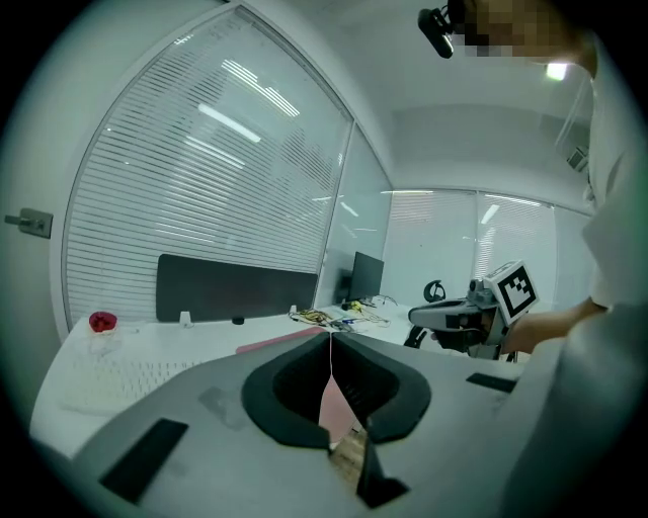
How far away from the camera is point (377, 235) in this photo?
174.6cm

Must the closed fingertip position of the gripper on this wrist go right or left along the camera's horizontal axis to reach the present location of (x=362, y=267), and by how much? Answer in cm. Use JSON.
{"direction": "right", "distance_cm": 29.0}

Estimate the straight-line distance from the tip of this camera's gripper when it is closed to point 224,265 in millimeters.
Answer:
571

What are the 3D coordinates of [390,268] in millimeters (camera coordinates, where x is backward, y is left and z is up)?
(-1937, -858, -135)

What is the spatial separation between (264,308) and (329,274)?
21.80 inches

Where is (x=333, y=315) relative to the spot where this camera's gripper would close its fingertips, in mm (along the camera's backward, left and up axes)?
(-819, -42, -305)

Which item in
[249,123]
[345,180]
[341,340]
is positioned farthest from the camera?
[345,180]

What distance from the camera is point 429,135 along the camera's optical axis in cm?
170.0

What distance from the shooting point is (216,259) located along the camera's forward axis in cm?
52.3

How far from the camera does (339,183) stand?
104.1 centimetres

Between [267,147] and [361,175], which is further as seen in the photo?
[361,175]

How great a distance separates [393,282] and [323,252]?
129.9 cm

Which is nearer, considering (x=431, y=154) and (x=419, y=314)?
(x=419, y=314)

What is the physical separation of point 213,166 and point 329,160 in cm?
74.1

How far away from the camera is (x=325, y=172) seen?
36.52 inches

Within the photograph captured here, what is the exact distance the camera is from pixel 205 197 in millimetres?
454

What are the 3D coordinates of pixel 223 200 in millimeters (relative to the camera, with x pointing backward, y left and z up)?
(-510, 398, 225)

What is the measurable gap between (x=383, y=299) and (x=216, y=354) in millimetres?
1804

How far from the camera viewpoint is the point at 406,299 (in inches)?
69.28

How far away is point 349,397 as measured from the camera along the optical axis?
7.9 centimetres

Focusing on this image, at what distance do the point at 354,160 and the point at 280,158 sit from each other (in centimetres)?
77.6

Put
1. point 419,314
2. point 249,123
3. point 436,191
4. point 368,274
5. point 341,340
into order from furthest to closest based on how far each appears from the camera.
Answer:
1. point 436,191
2. point 368,274
3. point 249,123
4. point 419,314
5. point 341,340

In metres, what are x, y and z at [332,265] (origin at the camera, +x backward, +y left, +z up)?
(-1.135, -0.052, -0.053)

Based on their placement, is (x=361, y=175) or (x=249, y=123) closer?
(x=249, y=123)

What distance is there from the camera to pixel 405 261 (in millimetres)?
1840

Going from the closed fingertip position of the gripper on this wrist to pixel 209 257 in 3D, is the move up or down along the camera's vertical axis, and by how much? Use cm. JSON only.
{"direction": "up", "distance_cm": 5.7}

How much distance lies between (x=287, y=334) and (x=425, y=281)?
1744 mm
